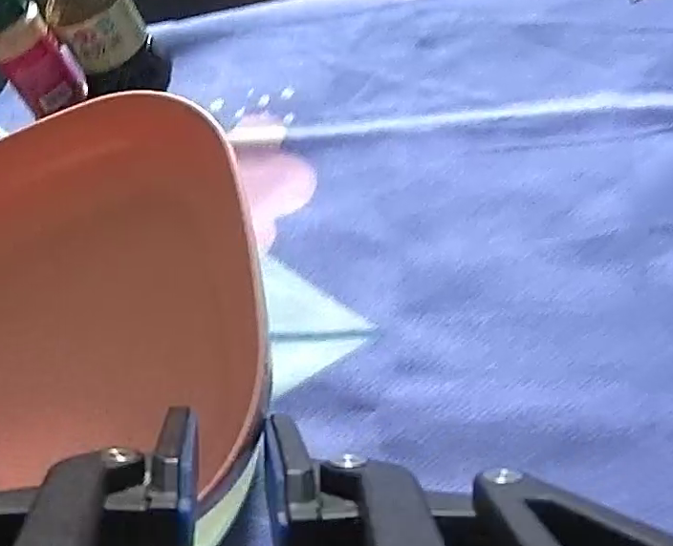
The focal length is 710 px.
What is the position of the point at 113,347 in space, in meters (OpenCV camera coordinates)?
(-0.059, 0.020, 0.183)

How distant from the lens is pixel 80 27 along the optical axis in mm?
347

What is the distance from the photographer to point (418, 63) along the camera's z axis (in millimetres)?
340

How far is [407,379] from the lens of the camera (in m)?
0.25

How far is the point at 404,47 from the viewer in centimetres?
34.8

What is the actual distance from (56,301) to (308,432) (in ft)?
0.33

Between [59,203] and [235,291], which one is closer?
[235,291]

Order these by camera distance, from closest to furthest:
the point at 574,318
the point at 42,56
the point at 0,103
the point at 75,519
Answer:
the point at 75,519, the point at 574,318, the point at 42,56, the point at 0,103

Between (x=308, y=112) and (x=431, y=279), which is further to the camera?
(x=308, y=112)

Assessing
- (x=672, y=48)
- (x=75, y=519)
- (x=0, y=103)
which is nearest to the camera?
(x=75, y=519)

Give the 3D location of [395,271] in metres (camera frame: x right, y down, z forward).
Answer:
(0.023, -0.001, 0.275)

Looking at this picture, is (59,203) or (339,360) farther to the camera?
(339,360)

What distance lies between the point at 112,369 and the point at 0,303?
5.0 centimetres

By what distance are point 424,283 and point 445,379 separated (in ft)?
0.14

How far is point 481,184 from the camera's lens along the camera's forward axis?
0.29 meters

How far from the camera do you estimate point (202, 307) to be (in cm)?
17.6

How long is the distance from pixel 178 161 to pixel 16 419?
87 mm

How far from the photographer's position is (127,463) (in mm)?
99

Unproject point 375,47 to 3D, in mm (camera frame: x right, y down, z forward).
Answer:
(22, -116, 355)

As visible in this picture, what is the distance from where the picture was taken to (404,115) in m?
0.32

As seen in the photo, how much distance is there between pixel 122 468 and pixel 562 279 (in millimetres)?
195

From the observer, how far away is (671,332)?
23.0 centimetres

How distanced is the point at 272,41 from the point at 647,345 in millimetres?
259
